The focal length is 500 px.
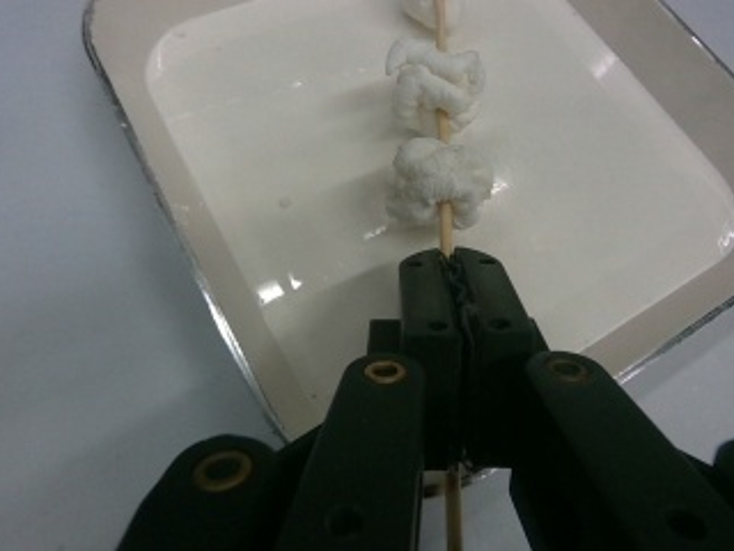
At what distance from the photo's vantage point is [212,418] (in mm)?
109

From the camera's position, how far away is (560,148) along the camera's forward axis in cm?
14.1

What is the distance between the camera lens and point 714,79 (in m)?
0.135

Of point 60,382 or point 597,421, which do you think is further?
point 60,382

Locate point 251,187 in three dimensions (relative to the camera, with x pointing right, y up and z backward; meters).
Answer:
(-0.029, 0.023, -0.130)

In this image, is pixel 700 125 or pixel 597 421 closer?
pixel 597 421

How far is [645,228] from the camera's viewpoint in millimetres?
132

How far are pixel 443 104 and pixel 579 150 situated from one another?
59mm

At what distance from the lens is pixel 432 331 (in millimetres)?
77

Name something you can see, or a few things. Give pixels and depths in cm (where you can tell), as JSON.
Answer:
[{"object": "tray", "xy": [212, 285]}, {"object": "thin wooden skewer", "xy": [446, 228], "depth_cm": 9.9}]

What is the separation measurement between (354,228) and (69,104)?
3.31 inches

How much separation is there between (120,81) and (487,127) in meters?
0.097

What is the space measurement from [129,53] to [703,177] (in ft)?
0.536

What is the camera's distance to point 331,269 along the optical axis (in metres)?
0.122

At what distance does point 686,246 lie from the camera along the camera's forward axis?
13.0 cm

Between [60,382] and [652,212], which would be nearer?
[60,382]

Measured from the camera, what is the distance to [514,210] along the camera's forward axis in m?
0.132

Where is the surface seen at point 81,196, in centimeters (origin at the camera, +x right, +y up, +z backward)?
(-7.0, 2.0, -12.8)
